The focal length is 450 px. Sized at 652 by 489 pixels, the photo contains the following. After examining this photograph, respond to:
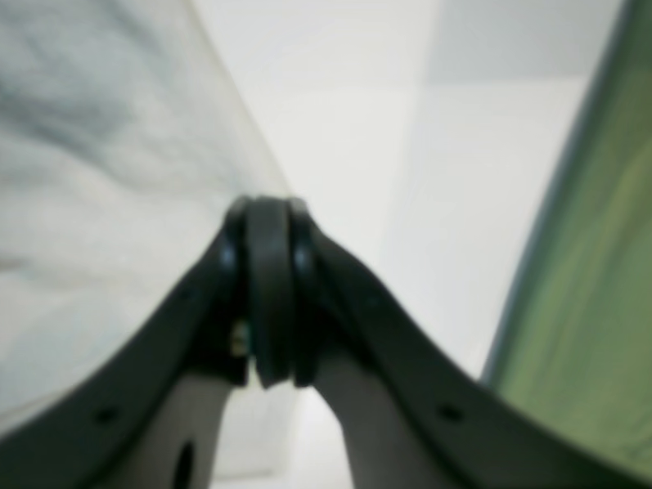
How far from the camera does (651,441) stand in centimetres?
32.3

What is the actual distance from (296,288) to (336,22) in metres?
0.170

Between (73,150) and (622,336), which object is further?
(622,336)

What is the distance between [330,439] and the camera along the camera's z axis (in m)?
0.234

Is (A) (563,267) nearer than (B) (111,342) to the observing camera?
No

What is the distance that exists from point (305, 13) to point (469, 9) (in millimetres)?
92

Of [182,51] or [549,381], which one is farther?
[549,381]

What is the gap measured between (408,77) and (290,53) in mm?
64

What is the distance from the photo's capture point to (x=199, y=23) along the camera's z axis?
7.72 inches

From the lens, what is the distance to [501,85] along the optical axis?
0.259 meters

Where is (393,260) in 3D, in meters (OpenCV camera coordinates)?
(0.034, 0.009, 0.241)

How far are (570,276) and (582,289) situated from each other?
1.2 cm

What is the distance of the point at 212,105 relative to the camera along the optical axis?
200mm

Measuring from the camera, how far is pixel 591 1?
0.912ft

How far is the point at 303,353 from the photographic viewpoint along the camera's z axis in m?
0.101

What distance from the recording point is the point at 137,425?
0.053 m

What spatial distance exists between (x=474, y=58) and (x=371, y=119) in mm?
70

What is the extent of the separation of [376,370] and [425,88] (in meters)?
0.204

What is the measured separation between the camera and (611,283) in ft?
0.959

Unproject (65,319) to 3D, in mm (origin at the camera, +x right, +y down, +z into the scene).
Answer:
(-112, 32, 182)

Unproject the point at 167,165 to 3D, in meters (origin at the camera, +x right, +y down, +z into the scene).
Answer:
(-0.070, -0.035, 0.194)
